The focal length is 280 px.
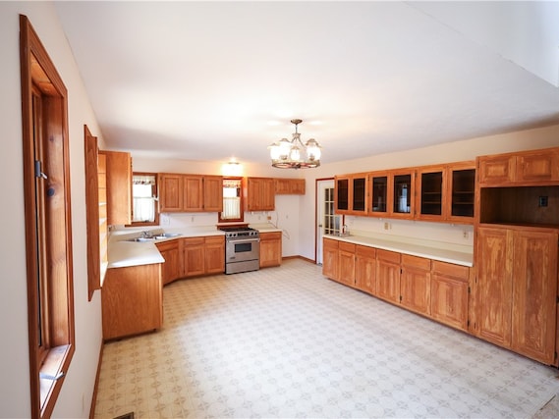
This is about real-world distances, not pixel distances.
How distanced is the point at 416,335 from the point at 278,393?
6.34 feet

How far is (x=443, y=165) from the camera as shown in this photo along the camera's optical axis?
3718mm

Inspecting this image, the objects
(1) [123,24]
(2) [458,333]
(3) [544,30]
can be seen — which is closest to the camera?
(1) [123,24]

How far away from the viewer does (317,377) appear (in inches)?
102

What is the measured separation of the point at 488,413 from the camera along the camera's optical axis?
7.03ft

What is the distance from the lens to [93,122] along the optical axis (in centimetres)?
274

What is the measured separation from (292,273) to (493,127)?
4316mm

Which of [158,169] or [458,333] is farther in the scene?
[158,169]

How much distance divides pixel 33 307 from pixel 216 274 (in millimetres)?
5324

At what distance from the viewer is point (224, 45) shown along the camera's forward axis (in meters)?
1.55

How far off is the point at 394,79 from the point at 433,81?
28cm

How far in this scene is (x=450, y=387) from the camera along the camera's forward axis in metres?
2.44

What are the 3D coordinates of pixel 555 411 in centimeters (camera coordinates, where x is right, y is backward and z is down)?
(215, -217, 158)

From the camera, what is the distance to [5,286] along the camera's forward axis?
0.75m

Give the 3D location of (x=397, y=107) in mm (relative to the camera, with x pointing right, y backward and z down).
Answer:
(1057, -2504, -915)

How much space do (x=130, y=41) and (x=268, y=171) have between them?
5.54m

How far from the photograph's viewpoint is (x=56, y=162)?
1394 millimetres

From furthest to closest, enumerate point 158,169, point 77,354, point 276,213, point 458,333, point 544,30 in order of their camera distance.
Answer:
point 276,213
point 158,169
point 458,333
point 544,30
point 77,354

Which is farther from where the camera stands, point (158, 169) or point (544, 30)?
point (158, 169)

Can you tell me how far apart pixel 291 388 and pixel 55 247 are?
82.5 inches

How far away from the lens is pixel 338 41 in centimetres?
149

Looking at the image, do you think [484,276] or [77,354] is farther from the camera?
[484,276]

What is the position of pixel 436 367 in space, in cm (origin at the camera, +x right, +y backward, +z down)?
(153, -271, 154)
